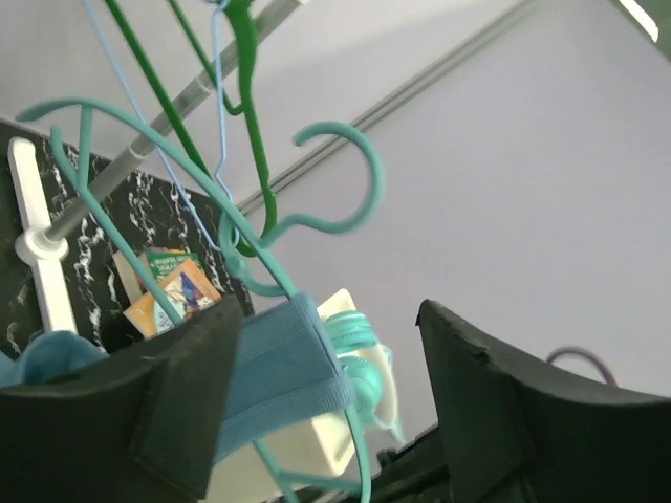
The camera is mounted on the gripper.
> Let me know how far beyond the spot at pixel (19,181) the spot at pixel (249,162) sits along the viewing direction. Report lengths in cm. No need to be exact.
about 39 centimetres
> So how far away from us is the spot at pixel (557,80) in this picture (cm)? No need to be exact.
about 80 centimetres
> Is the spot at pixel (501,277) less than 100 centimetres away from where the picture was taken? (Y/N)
Y
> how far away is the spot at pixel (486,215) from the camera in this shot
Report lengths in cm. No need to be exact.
about 84 centimetres
